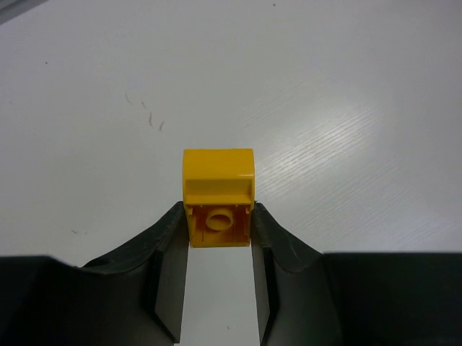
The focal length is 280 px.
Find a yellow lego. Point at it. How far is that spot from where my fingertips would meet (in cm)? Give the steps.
Where the fingertips would meet: pixel (220, 208), depth ≈ 14.9 cm
Yellow lego: pixel (219, 176), depth ≈ 12.2 cm
Ahead = object depth − fingertip depth = 12.2 − 14.9 = -2.7 cm
Right of the fingertips ≈ 0.0 cm
Down from the fingertips ≈ -1.7 cm
Distance = √(ahead² + right² + down²) = √((-2.7)² + 0.0² + (-1.7)²) = 3.2 cm
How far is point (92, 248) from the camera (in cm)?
34.3
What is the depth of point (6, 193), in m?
0.348
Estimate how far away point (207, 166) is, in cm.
12.3
